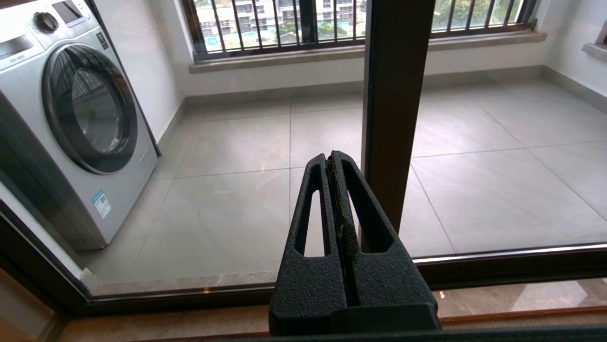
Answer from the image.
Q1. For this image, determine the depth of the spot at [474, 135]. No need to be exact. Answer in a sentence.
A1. The z-distance from the camera to the spot at [474, 135] is 1.6 m.

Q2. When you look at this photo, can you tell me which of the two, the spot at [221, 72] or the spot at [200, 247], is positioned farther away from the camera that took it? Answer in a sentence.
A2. Of the spot at [221, 72] and the spot at [200, 247], the more remote from the camera is the spot at [221, 72].

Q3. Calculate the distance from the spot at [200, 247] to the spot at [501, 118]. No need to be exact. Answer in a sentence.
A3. Going straight from the spot at [200, 247] to the spot at [501, 118] covers 1.7 m.

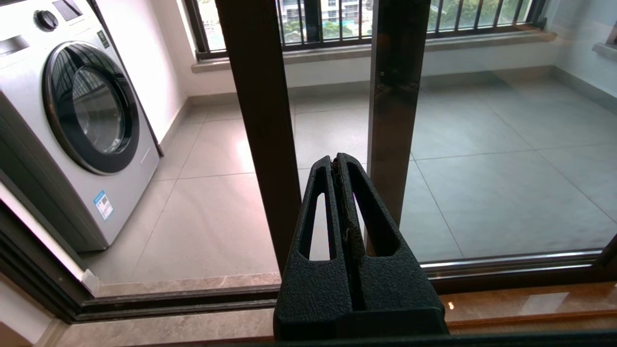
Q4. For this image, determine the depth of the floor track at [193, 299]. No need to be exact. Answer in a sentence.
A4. The z-distance from the camera to the floor track at [193, 299] is 1.0 m.

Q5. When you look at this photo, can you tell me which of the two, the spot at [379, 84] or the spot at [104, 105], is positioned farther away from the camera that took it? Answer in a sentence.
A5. Of the spot at [379, 84] and the spot at [104, 105], the more remote from the camera is the spot at [104, 105].

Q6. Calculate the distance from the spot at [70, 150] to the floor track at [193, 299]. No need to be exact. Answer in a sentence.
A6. Going straight from the spot at [70, 150] to the floor track at [193, 299] covers 0.6 m.

